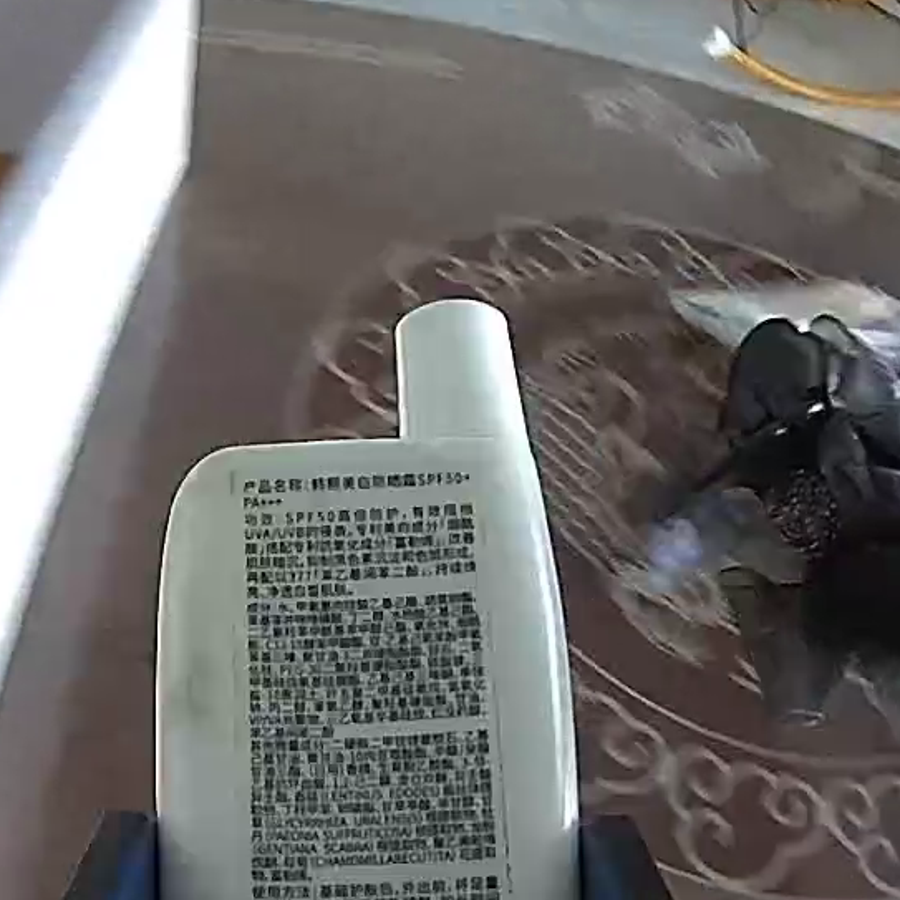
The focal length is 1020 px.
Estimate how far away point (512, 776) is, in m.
0.114
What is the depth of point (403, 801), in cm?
11.4
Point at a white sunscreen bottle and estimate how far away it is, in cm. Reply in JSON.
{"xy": [368, 745], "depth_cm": 11.7}
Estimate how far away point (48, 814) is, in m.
0.271
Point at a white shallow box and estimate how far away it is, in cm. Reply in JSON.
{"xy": [55, 63], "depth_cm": 39.1}
